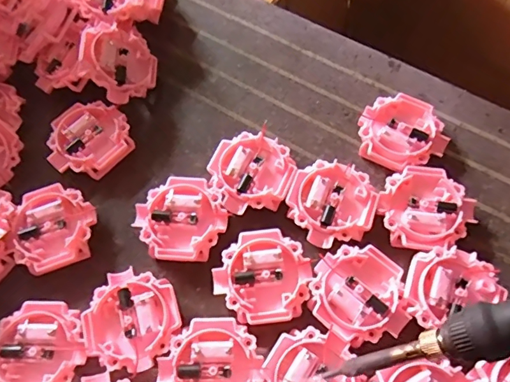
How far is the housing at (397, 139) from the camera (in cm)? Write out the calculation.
Opposite edges: (360, 138), (450, 138)
Real span ≈ 5.9 cm
Apparent span = 450 − 360 = 90 px
Focal length ≈ 450 px
Depth = focal length × real span ÷ apparent span = 450 × 5.9 ÷ 90 = 29.5 cm
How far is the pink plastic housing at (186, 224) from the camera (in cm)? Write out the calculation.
Opposite edges: (131, 224), (227, 224)
Real span ≈ 5.9 cm
Apparent span = 227 − 131 = 96 px
Depth = focal length × real span ÷ apparent span = 450 × 5.9 ÷ 96 = 27.7 cm
